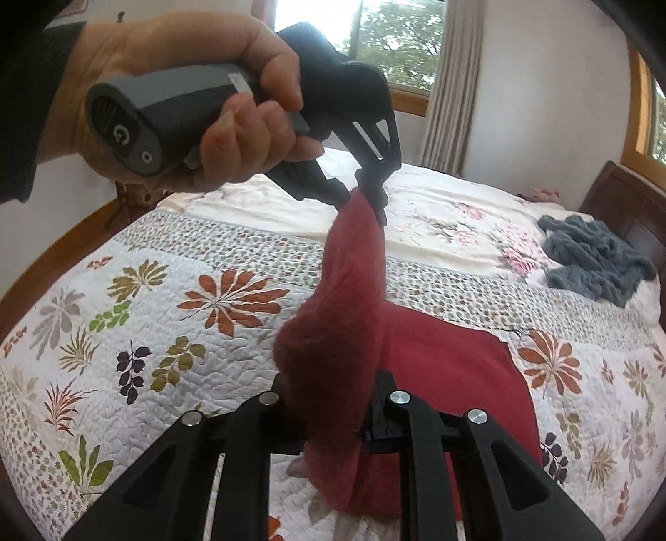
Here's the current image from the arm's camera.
230 millimetres — is the dark red fleece cloth at (454, 366) closer than that to the camera?
No
Point to a curtain.
(454, 83)
Give the pixel coordinates of the quilt.
(146, 333)
